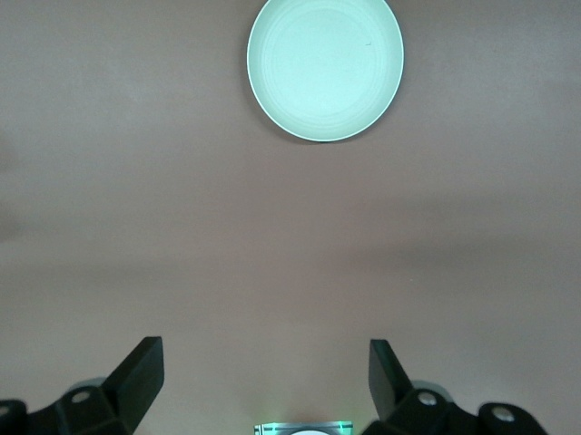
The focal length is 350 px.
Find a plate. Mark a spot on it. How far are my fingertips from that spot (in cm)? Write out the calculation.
Where the fingertips would meet: at (269, 346), depth ≈ 16.4 cm
Plate: at (325, 58), depth ≈ 52.2 cm
Forward = object depth - fingertip depth = 52.2 - 16.4 = 35.8 cm
Right of the fingertips ≈ 5.9 cm
Down from the fingertips ≈ -30.0 cm
Distance = √(forward² + right² + down²) = √(35.8² + 5.9² + (-30.0)²) = 47.1 cm
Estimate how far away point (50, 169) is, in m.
0.564
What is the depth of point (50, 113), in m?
0.542
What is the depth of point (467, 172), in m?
0.571
